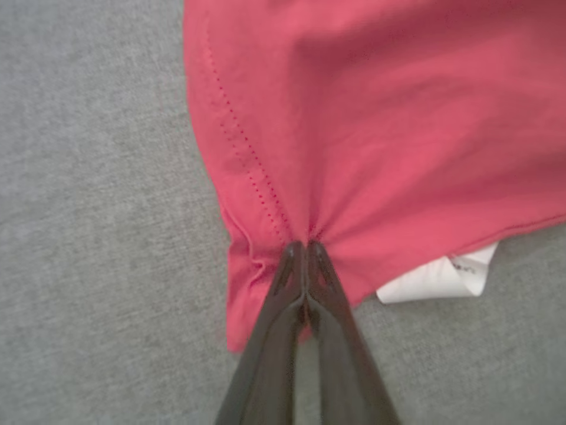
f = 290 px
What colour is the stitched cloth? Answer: Pinkish red
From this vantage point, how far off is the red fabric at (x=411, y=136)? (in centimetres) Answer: 9.9
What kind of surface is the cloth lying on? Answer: A plain grey surface
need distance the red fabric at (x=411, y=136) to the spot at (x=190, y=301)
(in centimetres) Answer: 9.3
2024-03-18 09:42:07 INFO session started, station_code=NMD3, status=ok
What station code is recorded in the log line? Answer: The station code recorded is NMD3.
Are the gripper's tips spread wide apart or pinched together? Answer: Pinched together
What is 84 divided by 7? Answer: 12
